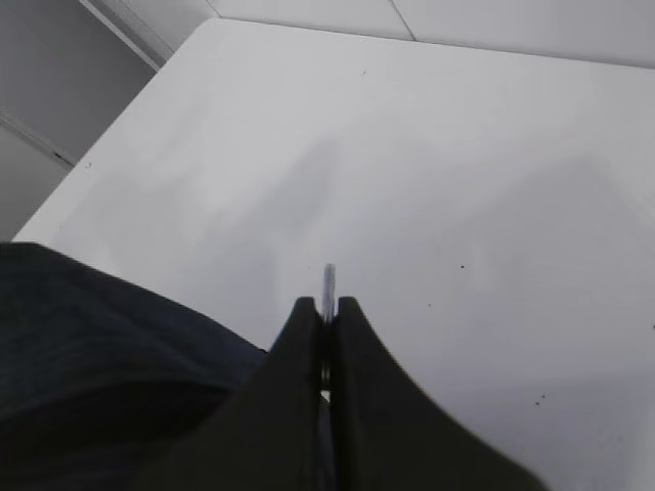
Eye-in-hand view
between the spot at [270, 377] and the spot at [309, 281] which is further from camera
Reply in plain English. The spot at [309, 281] is the more distant one.
Give the depth of the spot at [244, 230] relative to the camera. (Unit: cm) Reply in plain English. Roughly 38.6 cm from the viewpoint.
Depth comparison between the spot at [365, 353] and the spot at [433, 215]: which is farther? Reply in plain English. The spot at [433, 215], it's more distant.
Range to the spot at [403, 233]? (Unit: cm) Reply in plain English. It's roughly 28.0 cm from the lens.
What's the straight distance from the spot at [365, 353] over to the spot at [244, 230]? (Unit: cm) Reply in plain English. roughly 30.5 cm
For the log: distance between the spot at [403, 233] and the spot at [537, 138]? (Unit: cm) Reply in plain English. Around 8.4 cm, point to point.
How far is the spot at [537, 138] from me, looking through this camera? (Unit: cm) Reply in plain English. Its depth is about 25.7 cm.
